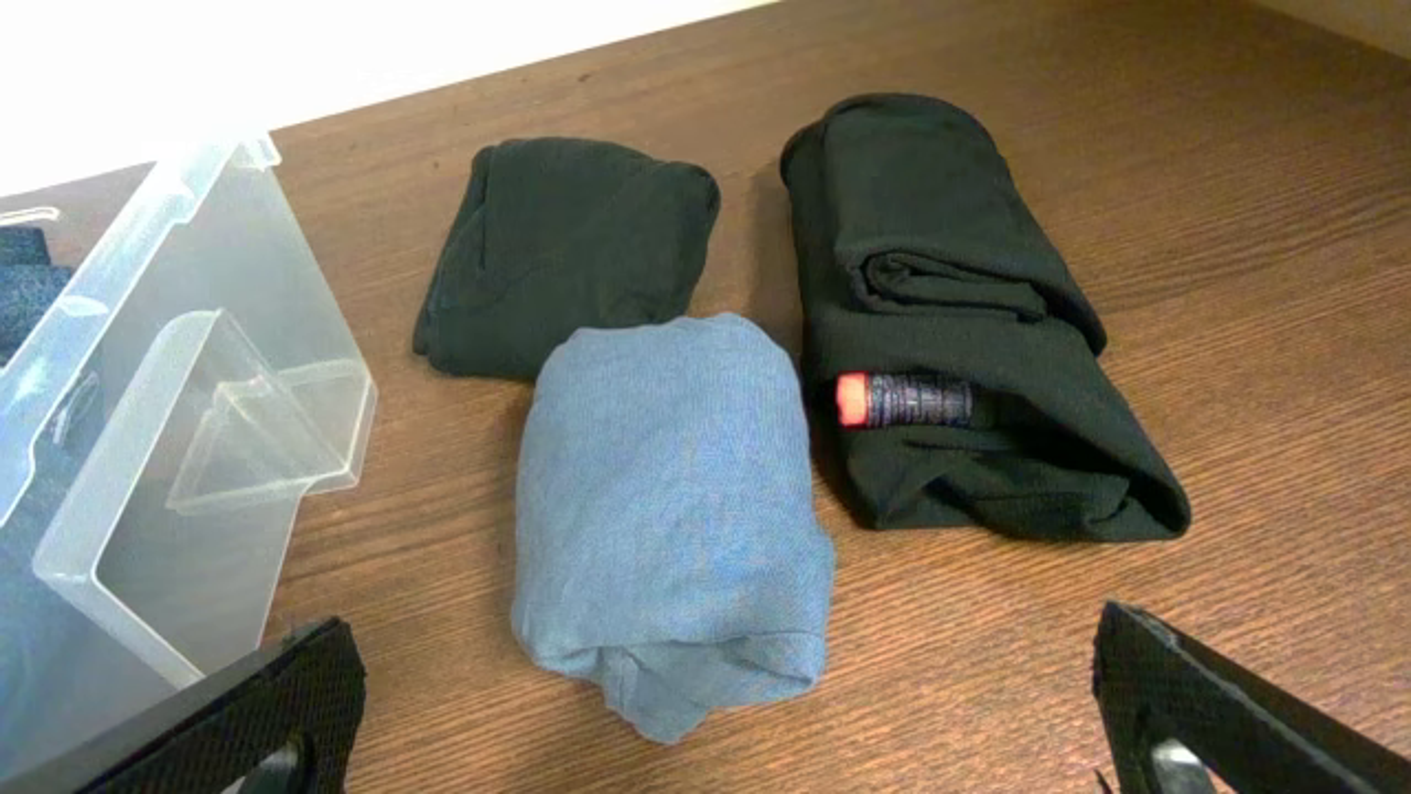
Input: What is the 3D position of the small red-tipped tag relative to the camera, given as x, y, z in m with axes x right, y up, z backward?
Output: 0.052, -0.001, -0.247
